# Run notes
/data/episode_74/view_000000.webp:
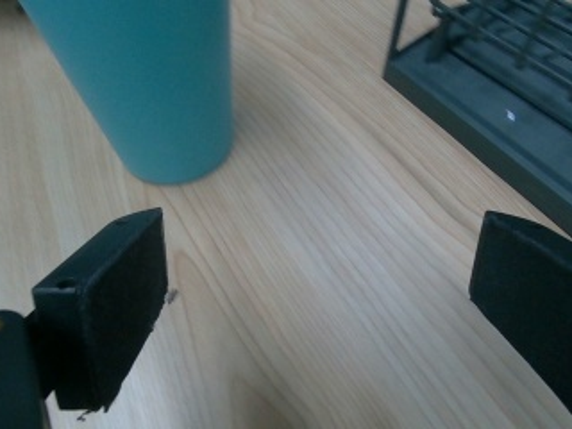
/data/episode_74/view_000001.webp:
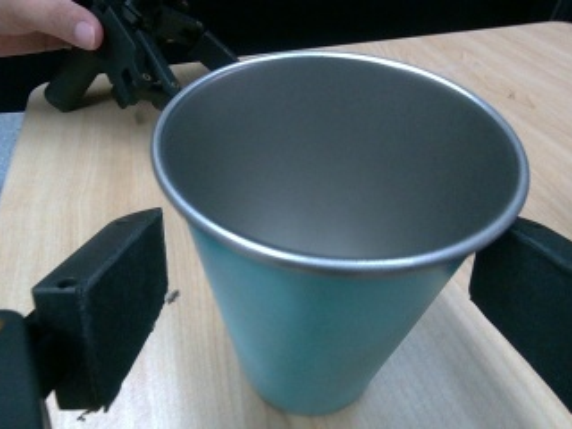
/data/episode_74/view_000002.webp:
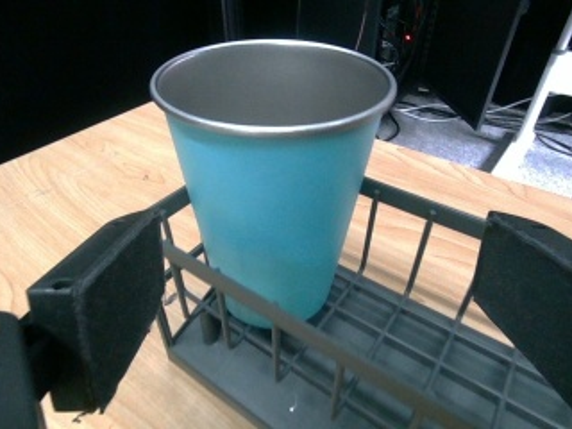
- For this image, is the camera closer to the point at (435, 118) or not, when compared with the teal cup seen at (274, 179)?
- No
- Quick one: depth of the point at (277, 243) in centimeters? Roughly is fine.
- Around 14cm
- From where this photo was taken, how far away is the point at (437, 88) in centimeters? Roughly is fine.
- Around 179cm
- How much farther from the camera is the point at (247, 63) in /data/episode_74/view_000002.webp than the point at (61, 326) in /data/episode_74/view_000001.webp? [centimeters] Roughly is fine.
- 11cm
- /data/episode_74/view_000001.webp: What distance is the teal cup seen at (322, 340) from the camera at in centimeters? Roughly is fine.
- Around 9cm
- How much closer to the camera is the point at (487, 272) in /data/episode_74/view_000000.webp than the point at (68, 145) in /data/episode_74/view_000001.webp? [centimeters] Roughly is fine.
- 18cm
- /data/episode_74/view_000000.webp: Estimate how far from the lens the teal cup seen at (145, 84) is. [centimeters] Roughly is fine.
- Around 14cm
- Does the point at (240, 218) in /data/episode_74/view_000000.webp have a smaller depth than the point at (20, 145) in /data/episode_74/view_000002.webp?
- Yes
